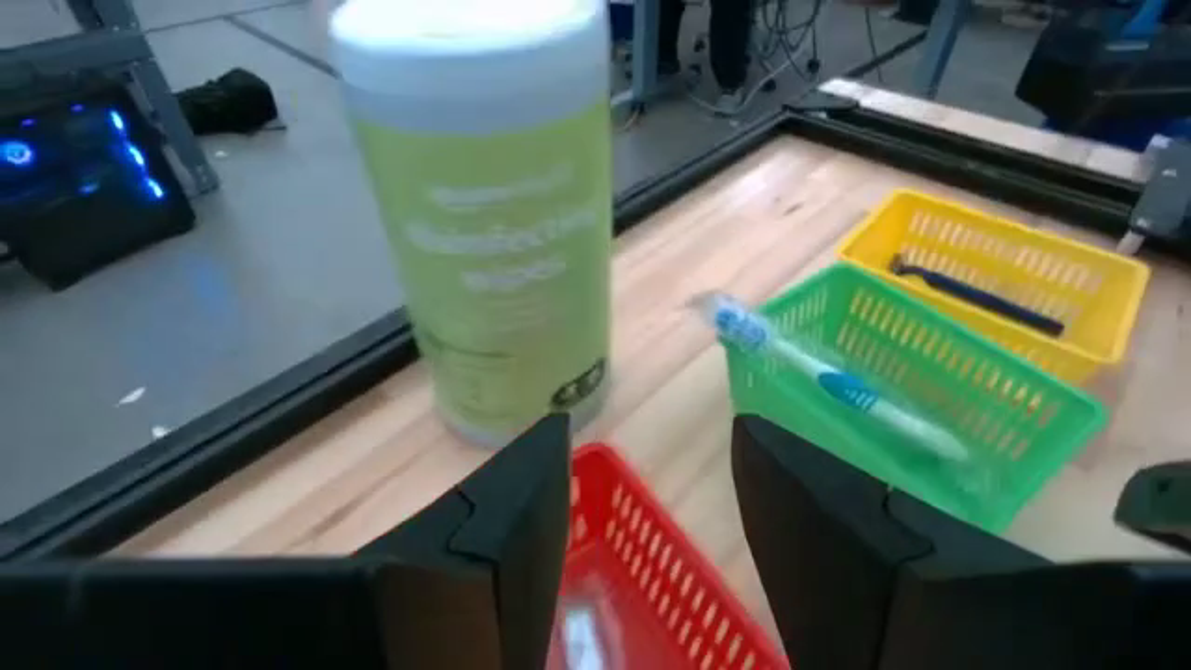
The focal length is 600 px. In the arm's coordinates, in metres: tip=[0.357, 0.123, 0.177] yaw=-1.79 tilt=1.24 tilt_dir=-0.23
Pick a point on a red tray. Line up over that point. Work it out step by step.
Red tray: at (641, 557)
Where the gripper would land: below the image
Offset right in the image: about 0.011 m
Offset up in the image: about 0.071 m
Image right, in the arm's axes = (cos(yaw), sin(yaw)) = (cos(-1.79), sin(-1.79)) = (-0.217, -0.976)
Image up, in the arm's axes = (-sin(yaw), cos(yaw)) = (0.976, -0.217)
Move = offset right * image right + offset up * image up = 0.011 * (-0.217, -0.976) + 0.071 * (0.976, -0.217) = (0.067, -0.026) m
Goal = tip + move = (0.357, 0.123) + (0.067, -0.026) = (0.424, 0.097) m
Distance to move = sqrt(0.067^2 + (-0.026)^2) = 0.072 m
Lined up to begin with (within 0.02 m)? 0.072 >= 0.02, so no
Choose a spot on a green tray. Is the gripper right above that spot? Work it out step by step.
Green tray: at (931, 402)
Where the gripper would land: below the image
Offset right in the image: about 0.183 m
Offset up in the image: about 0.173 m
Image right, in the arm's axes = (cos(yaw), sin(yaw)) = (cos(-1.79), sin(-1.79)) = (-0.217, -0.976)
Image up, in the arm's axes = (-sin(yaw), cos(yaw)) = (0.976, -0.217)
Move = offset right * image right + offset up * image up = 0.183 * (-0.217, -0.976) + 0.173 * (0.976, -0.217) = (0.129, -0.216) m
Goal = tip + move = (0.357, 0.123) + (0.129, -0.216) = (0.486, -0.093) m
Distance to move = sqrt(0.129^2 + (-0.216)^2) = 0.252 m
Lined up (within 0.02 m)? 0.252 >= 0.02, so no
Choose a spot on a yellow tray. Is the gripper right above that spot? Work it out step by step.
Yellow tray: at (1043, 261)
Where the gripper would land: below the image
Offset right in the image: about 0.285 m
Offset up in the image: about 0.267 m
Image right, in the arm's axes = (cos(yaw), sin(yaw)) = (cos(-1.79), sin(-1.79)) = (-0.217, -0.976)
Image up, in the arm's axes = (-sin(yaw), cos(yaw)) = (0.976, -0.217)
Move = offset right * image right + offset up * image up = 0.285 * (-0.217, -0.976) + 0.267 * (0.976, -0.217) = (0.199, -0.336) m
Goal = tip + move = (0.357, 0.123) + (0.199, -0.336) = (0.556, -0.213) m
Distance to move = sqrt(0.199^2 + (-0.336)^2) = 0.391 m
Lined up (within 0.02 m)? 0.391 >= 0.02, so no
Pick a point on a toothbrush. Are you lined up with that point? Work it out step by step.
Toothbrush: at (840, 380)
Where the gripper would land: below the image
Offset right in the image: about 0.117 m
Offset up in the image: about 0.157 m
Image right, in the arm's axes = (cos(yaw), sin(yaw)) = (cos(-1.79), sin(-1.79)) = (-0.217, -0.976)
Image up, in the arm's axes = (-sin(yaw), cos(yaw)) = (0.976, -0.217)
Move = offset right * image right + offset up * image up = 0.117 * (-0.217, -0.976) + 0.157 * (0.976, -0.217) = (0.128, -0.148) m
Goal = tip + move = (0.357, 0.123) + (0.128, -0.148) = (0.485, -0.025) m
Distance to move = sqrt(0.128^2 + (-0.148)^2) = 0.196 m
Lined up (within 0.02 m)? 0.196 >= 0.02, so no
